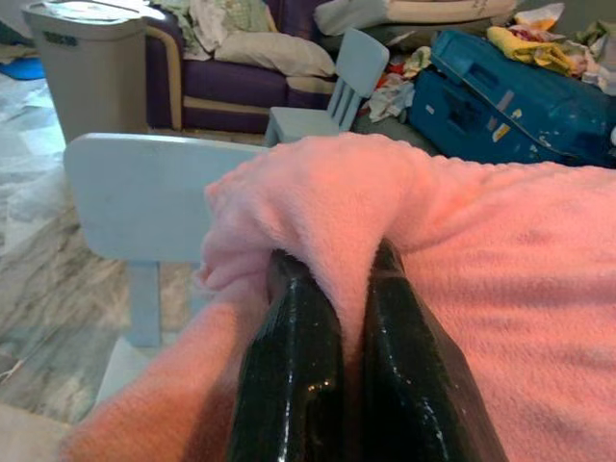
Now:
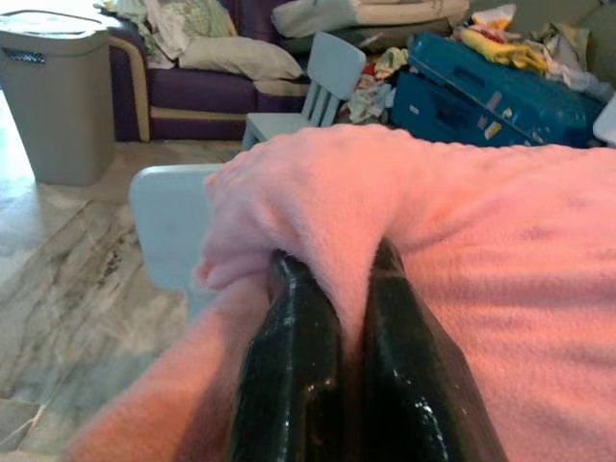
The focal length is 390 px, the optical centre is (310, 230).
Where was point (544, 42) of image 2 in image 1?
[588, 44]
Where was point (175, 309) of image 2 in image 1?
[163, 290]
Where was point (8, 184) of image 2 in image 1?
[45, 158]
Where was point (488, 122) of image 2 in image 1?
[497, 124]
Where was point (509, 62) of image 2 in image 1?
[531, 60]
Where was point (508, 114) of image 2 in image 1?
[518, 115]
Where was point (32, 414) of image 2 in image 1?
[9, 367]
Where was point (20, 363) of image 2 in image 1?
[12, 319]
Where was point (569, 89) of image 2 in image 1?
[601, 92]
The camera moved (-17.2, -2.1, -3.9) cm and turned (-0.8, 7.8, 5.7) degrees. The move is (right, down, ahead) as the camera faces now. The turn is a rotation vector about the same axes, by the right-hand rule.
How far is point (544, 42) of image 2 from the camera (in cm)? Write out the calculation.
Same point in image 1: (588, 44)
Lens distortion: small
Without the rotation = (588, 44) rotated by (0.8, -7.8, -5.7) degrees = (498, 30)
Shift in x = 498 - 544 = -46 px
Pixels from centre = 498 - 310 = 188 px
Depth = (focal length · move right - pixels from centre · move ahead) / shift = (390 · (-17.2) - 188 · (-3.9)) / (-46) = (-6708 - (-733.2)) / (-46) = -5974.8 / (-46) = 129.9 cm
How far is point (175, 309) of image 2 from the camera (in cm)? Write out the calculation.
Same point in image 1: (163, 290)
Lens distortion: small
Without the rotation = (163, 290) rotated by (0.8, -7.8, -5.7) degrees = (106, 306)
Shift in x = 106 - 175 = -69 px
Pixels from centre = 106 - 310 = -204 px
Depth = (focal length · move right - pixels from centre · move ahead) / shift = (390 · (-17.2) - (-204) · (-3.9)) / (-69) = (-6708 - 795.6) / (-69) = -7503.6 / (-69) = 108.7 cm
